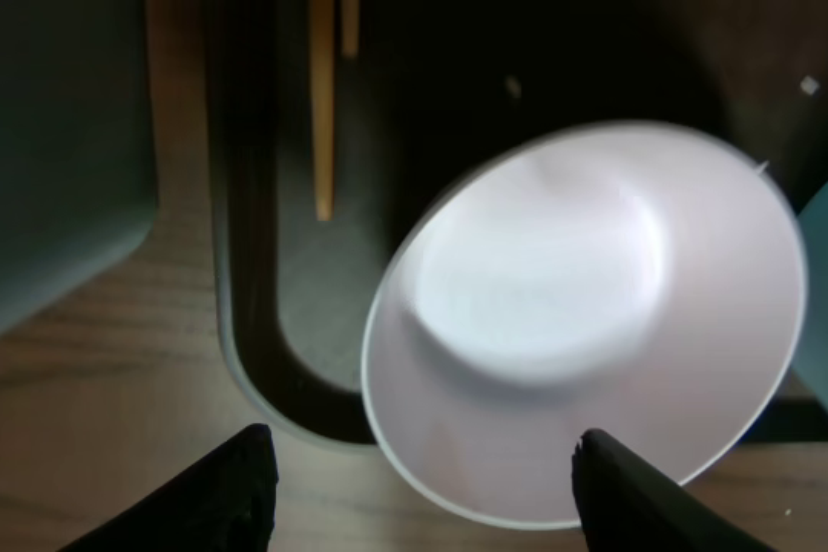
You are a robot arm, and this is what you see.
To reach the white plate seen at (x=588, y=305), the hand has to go right.
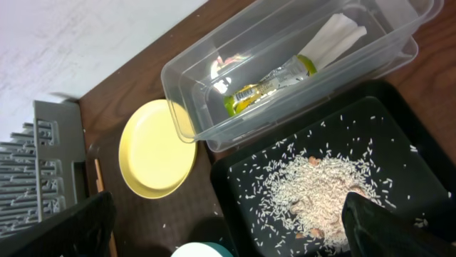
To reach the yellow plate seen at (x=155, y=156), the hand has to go left.
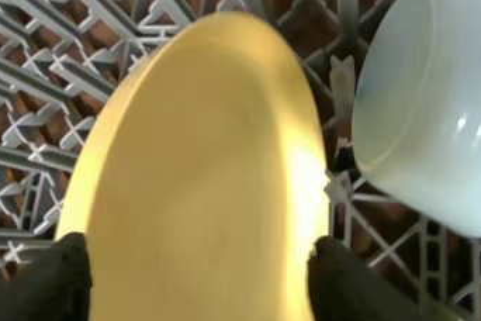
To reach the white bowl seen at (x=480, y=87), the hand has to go right.
